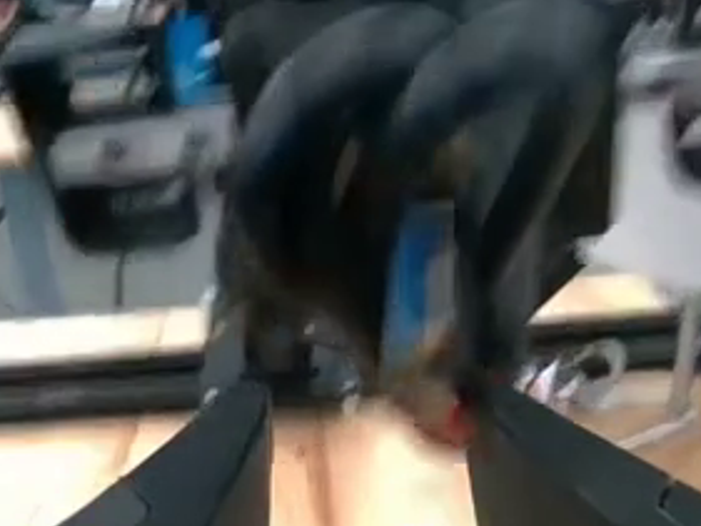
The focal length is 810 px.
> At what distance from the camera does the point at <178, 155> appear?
18.7 cm
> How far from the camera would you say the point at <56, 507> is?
54.3 cm
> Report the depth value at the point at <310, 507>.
53.8 cm
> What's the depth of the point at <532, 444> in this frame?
8.4 cm
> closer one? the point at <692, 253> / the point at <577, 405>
the point at <692, 253>
